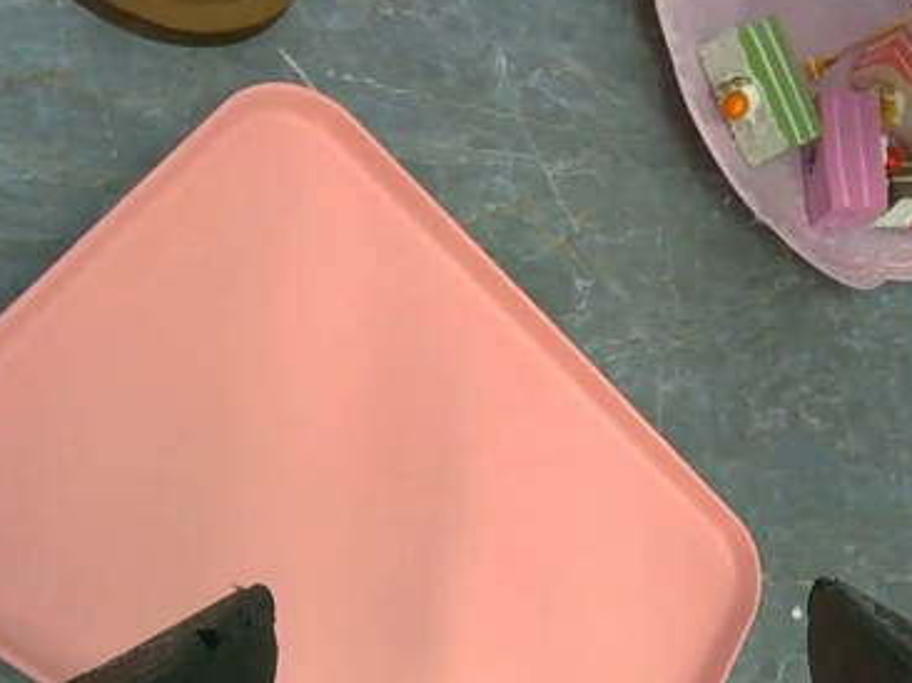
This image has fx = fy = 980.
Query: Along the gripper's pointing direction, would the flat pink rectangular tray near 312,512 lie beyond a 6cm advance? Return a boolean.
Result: true
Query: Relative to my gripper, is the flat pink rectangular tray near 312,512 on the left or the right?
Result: left
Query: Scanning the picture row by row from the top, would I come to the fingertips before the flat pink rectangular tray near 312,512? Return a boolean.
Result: false
